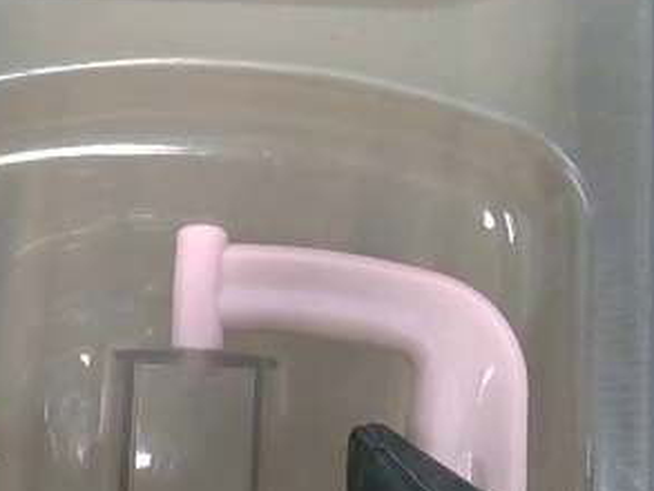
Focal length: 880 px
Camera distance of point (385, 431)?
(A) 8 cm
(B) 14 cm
(B) 14 cm
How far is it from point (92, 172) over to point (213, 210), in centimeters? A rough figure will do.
3 cm
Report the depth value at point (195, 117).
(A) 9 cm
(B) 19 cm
(B) 19 cm
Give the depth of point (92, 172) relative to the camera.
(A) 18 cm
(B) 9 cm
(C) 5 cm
(A) 18 cm
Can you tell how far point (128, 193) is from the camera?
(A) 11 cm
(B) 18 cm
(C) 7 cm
(B) 18 cm
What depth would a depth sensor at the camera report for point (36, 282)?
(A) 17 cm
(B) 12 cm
(A) 17 cm
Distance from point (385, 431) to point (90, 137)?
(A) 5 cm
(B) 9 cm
(B) 9 cm
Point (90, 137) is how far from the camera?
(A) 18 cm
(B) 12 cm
(A) 18 cm
